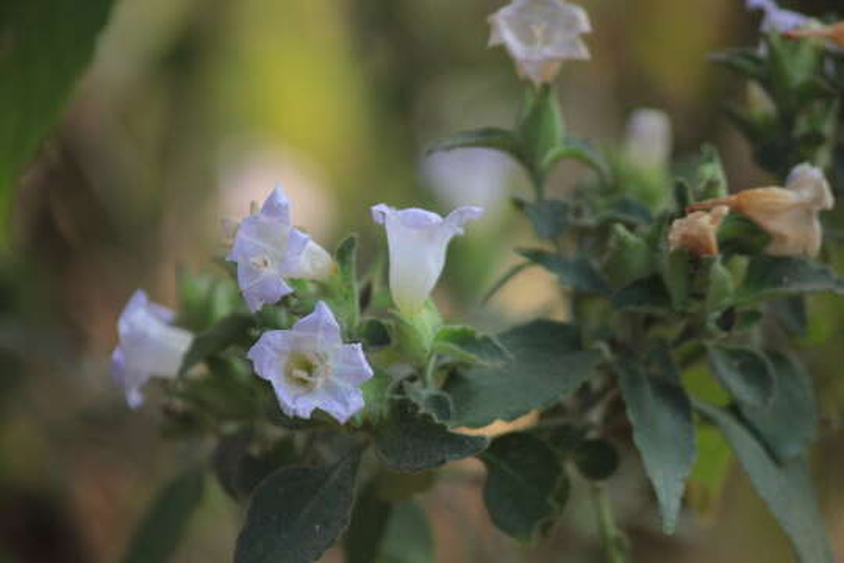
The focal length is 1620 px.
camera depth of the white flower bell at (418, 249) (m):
0.304
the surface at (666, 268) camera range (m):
0.310
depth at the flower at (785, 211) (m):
0.312
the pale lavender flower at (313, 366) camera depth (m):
0.296
